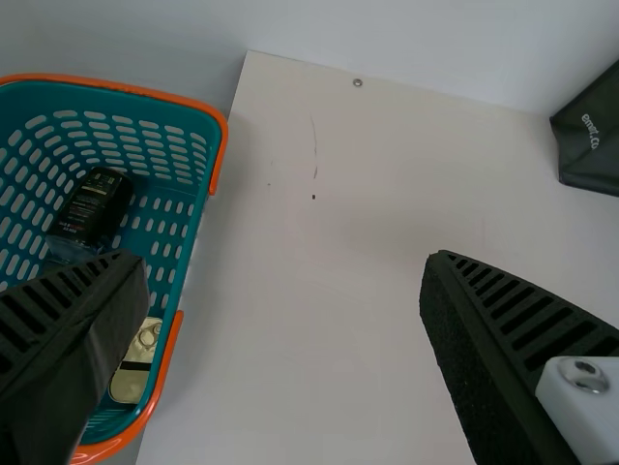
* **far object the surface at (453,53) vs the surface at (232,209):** surface at (453,53)
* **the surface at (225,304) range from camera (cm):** 40.9
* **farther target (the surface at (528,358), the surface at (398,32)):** surface at (398,32)
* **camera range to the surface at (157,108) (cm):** 46.2
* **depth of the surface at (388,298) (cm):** 43.9
